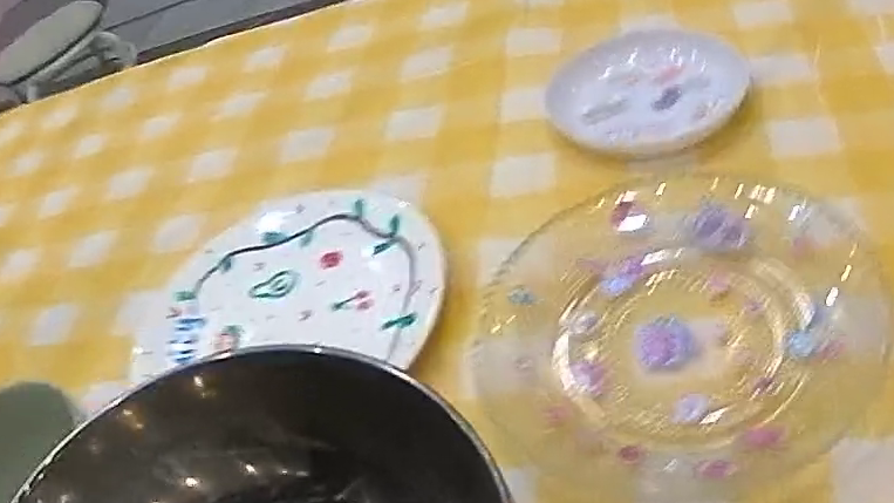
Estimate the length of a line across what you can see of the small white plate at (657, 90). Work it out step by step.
Actual size ≈ 9.6 cm
Edge pixels: (546, 103), (749, 81)
Apparent size = sqrt((749 - 546)^2 + (103 - 81)^2) = 204 px
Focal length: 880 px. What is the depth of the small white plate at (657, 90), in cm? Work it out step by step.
Distance from the camera = focal length * actual size / apparent size = 880 * 9.6 / 204 = 41.4 cm
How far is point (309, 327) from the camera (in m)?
0.353
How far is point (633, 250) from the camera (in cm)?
33.7
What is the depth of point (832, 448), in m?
0.265
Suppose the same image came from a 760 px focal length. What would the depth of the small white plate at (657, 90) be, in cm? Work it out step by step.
Distance from the camera = focal length * actual size / apparent size = 760 * 9.6 / 204 = 35.8 cm
